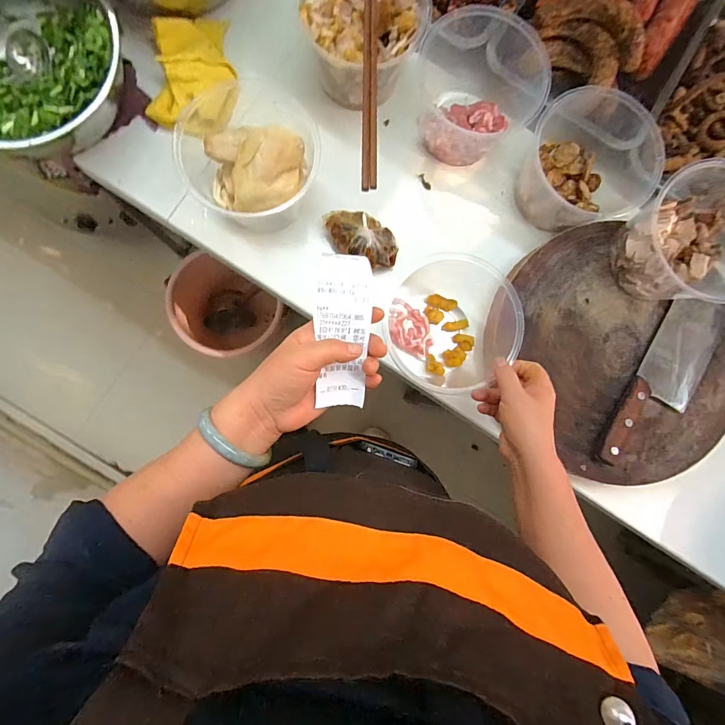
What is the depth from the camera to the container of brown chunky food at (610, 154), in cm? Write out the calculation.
Opposite edges: (521, 166), (664, 166)
True span parallel to the image plane ~ 20.0 cm
Span in pixels = 664 - 521 = 143 px
Focal length ~ 390 px
Depth = focal length * true span / span in pixels = 390 * 20.0 / 143 = 54.5 cm
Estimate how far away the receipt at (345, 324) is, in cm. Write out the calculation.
Opposite edges: (347, 255), (332, 407)
True span parallel to the image plane ~ 14.3 cm
Span in pixels = sqrt((347 - 332)**2 + (407 - 255)**2) = 153 px
Depth = focal length * true span / span in pixels = 390 * 14.3 / 153 = 36.5 cm
